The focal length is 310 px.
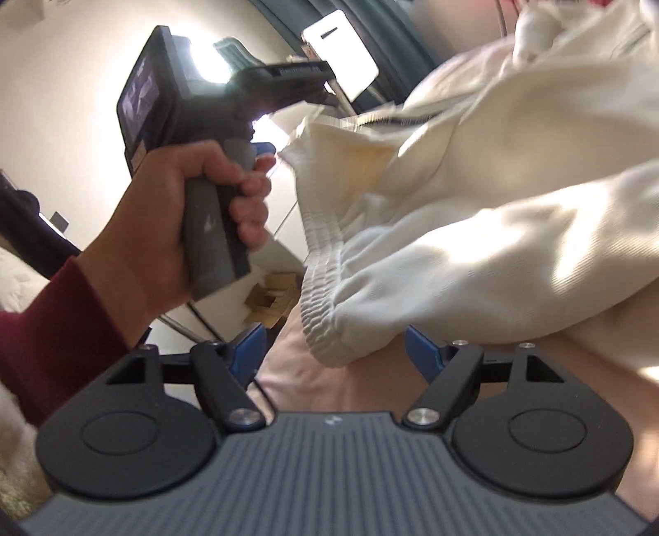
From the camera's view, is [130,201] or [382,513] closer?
[382,513]

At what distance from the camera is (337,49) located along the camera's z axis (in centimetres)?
107.5

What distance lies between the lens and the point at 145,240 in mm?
163

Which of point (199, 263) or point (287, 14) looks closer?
point (199, 263)

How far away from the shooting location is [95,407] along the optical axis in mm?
48

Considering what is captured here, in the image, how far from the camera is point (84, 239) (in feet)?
3.359

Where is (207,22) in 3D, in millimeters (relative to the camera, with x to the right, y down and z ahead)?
(-732, -1360, 1256)

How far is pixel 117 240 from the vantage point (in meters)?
0.153

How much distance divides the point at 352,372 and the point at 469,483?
10.40 inches

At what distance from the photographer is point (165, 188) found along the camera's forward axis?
0.544ft

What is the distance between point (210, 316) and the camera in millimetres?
1466

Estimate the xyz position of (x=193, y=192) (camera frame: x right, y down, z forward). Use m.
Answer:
(-0.094, -0.044, 0.186)

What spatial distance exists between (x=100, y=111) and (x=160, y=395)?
1.586m

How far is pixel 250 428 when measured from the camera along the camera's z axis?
5.4 cm

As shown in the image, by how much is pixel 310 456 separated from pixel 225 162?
0.192m

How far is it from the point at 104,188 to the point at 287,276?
97.5cm

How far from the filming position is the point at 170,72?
0.496 ft

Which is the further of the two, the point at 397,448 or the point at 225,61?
the point at 225,61

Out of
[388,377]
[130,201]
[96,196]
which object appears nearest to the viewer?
[130,201]

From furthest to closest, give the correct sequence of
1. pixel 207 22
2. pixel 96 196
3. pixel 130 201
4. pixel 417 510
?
1. pixel 207 22
2. pixel 96 196
3. pixel 130 201
4. pixel 417 510

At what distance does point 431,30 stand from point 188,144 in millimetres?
1746

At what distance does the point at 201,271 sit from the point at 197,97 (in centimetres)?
11.6

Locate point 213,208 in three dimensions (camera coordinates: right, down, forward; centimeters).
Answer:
(-8.3, -3.5, 19.5)
